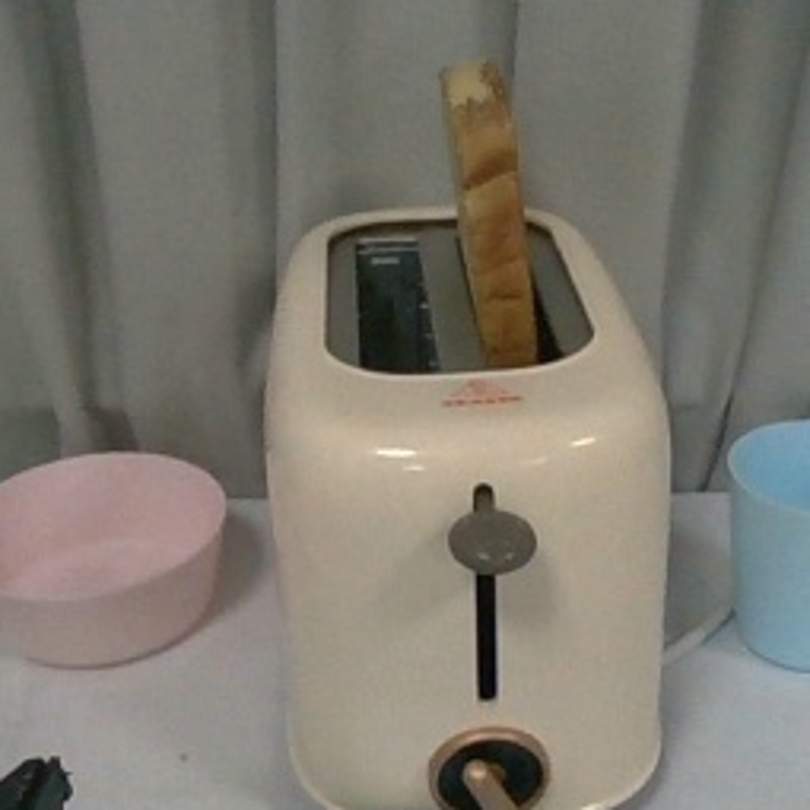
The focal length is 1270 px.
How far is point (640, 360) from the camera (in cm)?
41.0
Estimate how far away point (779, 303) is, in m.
0.56
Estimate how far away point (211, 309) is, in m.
0.56
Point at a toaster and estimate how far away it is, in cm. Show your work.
Position in the image: (468, 513)
Endpoints: (271, 519), (668, 519)
Span in the image = 668 - 271 = 397 px
Real span ≈ 12.3 cm
Depth = focal length × real span / span in the image = 1270 × 12.3 / 397 = 39.3 cm
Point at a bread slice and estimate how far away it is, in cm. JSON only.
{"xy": [474, 87], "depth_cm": 41.2}
